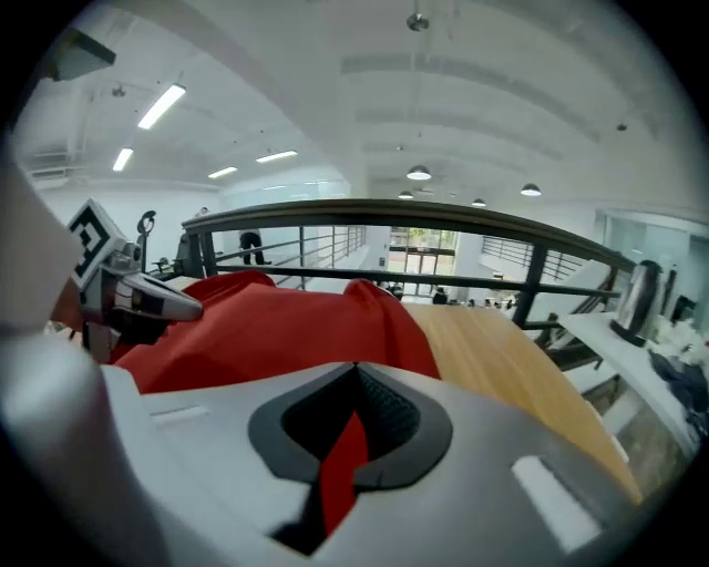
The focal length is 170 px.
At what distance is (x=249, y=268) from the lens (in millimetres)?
644

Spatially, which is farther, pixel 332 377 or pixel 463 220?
pixel 463 220

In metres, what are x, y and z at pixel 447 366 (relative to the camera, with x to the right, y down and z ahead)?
(0.131, 0.122, 0.212)

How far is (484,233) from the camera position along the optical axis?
1.414 ft

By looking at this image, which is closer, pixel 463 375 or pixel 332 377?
pixel 332 377

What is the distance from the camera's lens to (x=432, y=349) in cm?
25.0

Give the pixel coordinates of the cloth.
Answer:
(340, 464)

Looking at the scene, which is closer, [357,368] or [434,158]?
[357,368]

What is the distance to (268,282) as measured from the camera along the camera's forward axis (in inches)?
21.29

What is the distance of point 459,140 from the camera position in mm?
3011

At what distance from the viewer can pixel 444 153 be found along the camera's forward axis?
3653 millimetres

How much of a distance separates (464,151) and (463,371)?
18.217 ft

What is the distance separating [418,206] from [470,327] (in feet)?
1.121

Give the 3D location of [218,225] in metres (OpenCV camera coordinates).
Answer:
(-0.573, -0.236, 0.558)

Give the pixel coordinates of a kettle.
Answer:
(636,299)

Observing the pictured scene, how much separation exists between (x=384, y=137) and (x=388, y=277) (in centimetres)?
470.4

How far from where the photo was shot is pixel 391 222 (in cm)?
46.8

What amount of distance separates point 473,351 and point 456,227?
361mm

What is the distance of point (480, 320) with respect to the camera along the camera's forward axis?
1.069ft
